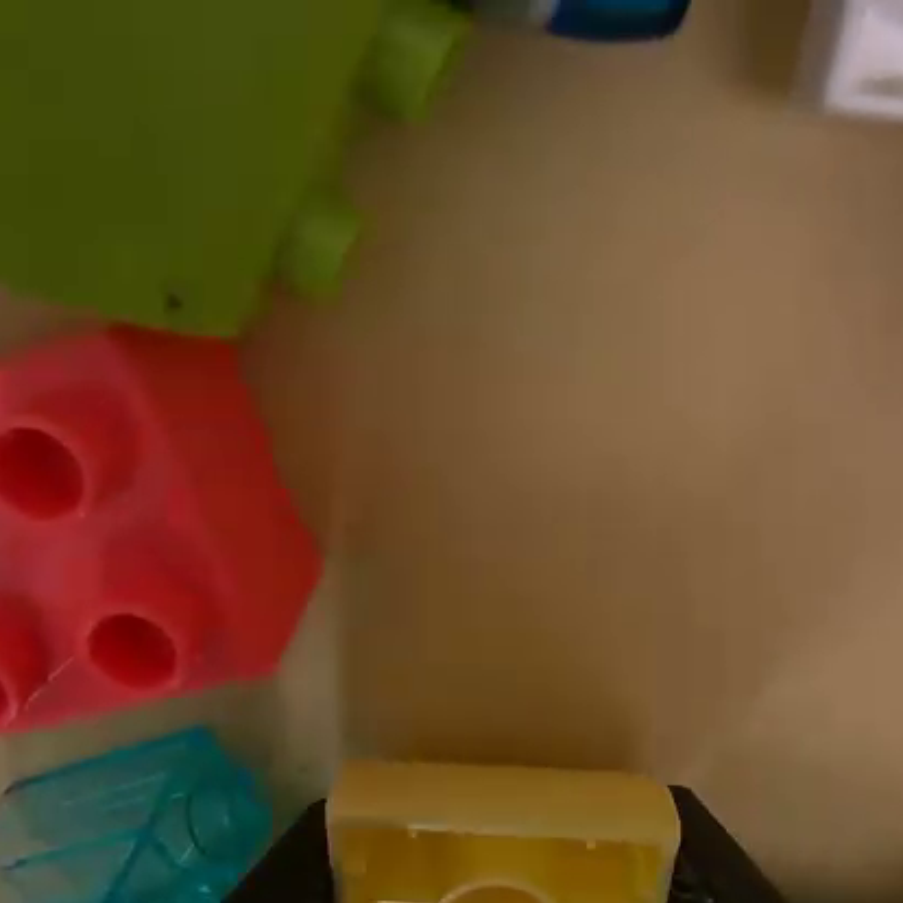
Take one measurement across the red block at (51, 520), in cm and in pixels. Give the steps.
Actual span ≈ 3.1 cm
Edges: (6, 362), (107, 712)
Span in the image = √((107 − 6)² + (712 − 362)²) = 364 px
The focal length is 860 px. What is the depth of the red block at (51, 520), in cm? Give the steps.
Distance = focal length × actual span / span in the image = 860 × 3.1 / 364 = 7.3 cm
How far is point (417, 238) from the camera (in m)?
0.078
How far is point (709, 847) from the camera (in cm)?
7.7
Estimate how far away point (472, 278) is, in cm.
7.9
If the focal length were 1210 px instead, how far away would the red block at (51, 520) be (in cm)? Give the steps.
Distance = focal length × actual span / span in the image = 1210 × 3.1 / 364 = 10.3 cm
